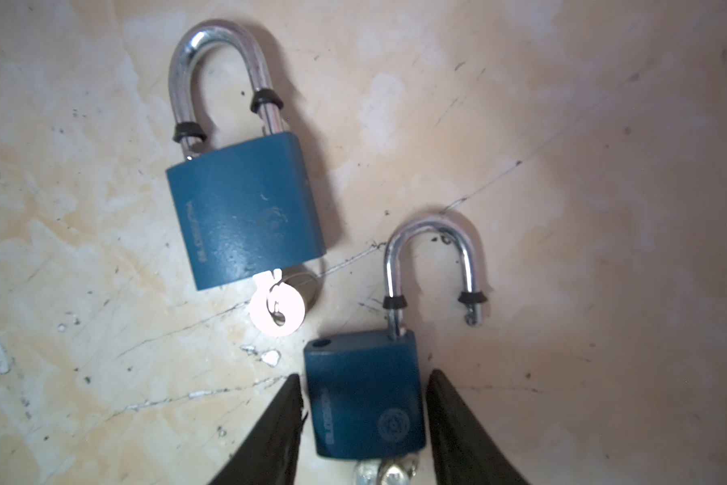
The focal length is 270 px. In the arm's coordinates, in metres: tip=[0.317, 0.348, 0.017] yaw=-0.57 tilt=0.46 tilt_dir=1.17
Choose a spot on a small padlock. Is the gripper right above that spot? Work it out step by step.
Small padlock: pixel (365, 403)
Going straight down, the gripper lands at: (358, 392)
Error right in the picture ≈ 0.003 m
Error up in the picture ≈ 0.002 m
Picture right, in the arm's axes = (cos(yaw), sin(yaw)) = (cos(-0.57), sin(-0.57)) = (0.842, -0.540)
Picture up, in the arm's axes = (-sin(yaw), cos(yaw)) = (0.540, 0.842)
Move = error right · picture right + error up · picture up = 0.003 · (0.842, -0.540) + 0.002 · (0.540, 0.842) = (0.004, 0.000) m
New position = tip + move = (0.317, 0.348) + (0.004, 0.000) = (0.321, 0.348) m
Distance to move = √(0.004² + 0.000²) = 0.004 m
Lined up (within 0.02 m)? 0.004 < 0.02, so yes
